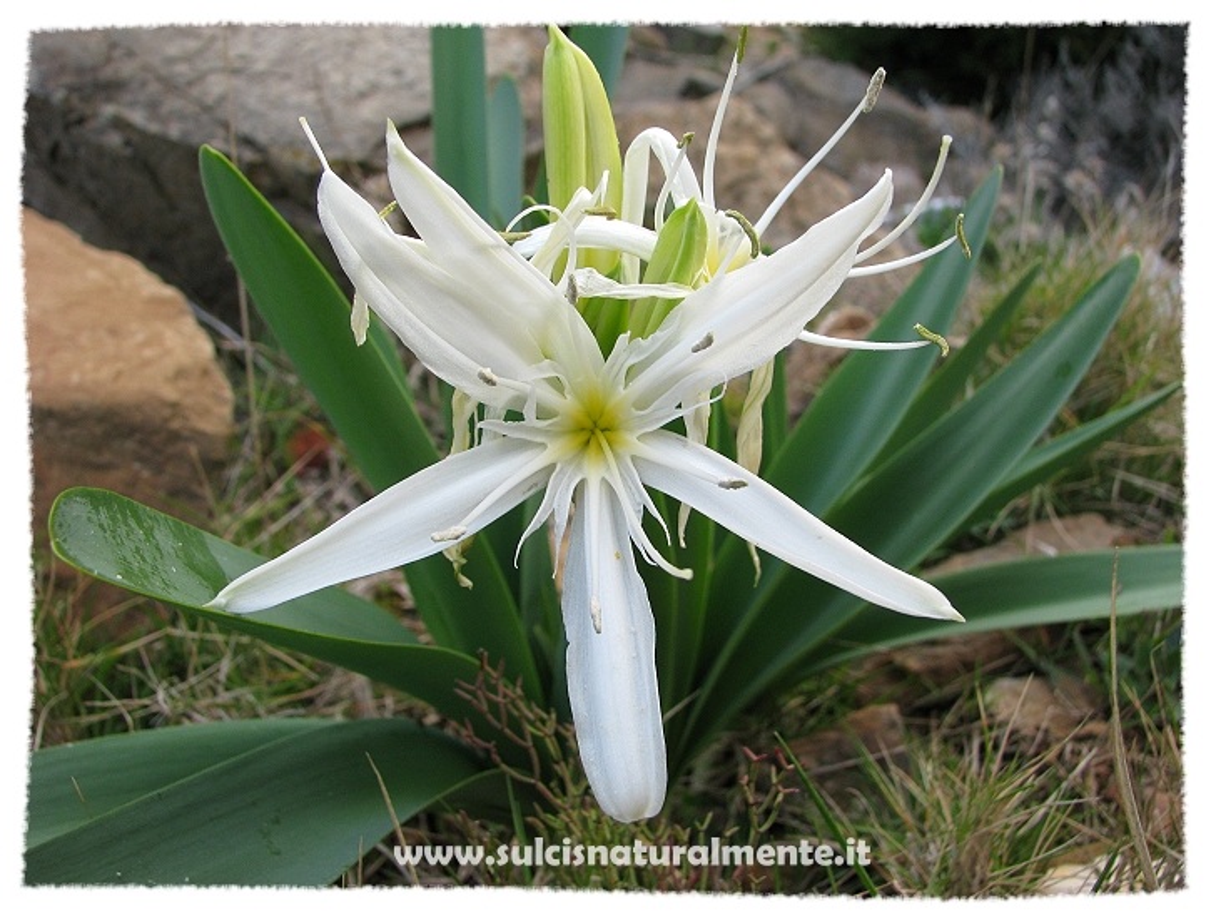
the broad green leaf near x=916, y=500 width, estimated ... 3.0 centimeters
